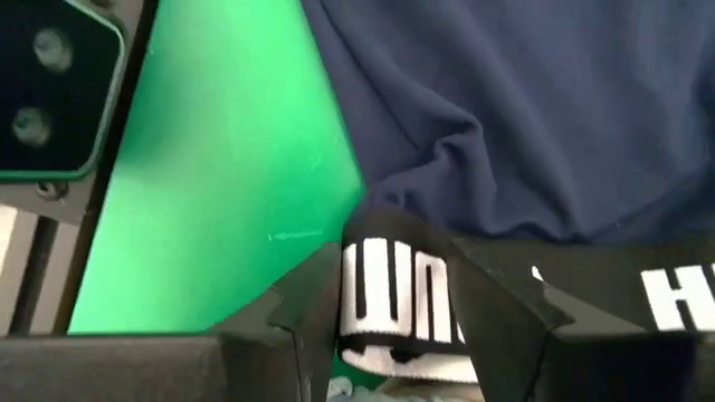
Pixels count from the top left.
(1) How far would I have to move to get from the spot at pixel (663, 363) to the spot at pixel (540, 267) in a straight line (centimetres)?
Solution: 8.9 centimetres.
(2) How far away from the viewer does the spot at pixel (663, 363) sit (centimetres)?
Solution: 3.8 centimetres.
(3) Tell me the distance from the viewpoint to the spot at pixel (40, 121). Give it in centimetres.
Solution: 8.3 centimetres.
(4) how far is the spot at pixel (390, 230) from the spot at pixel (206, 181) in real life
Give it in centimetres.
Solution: 6.2 centimetres.
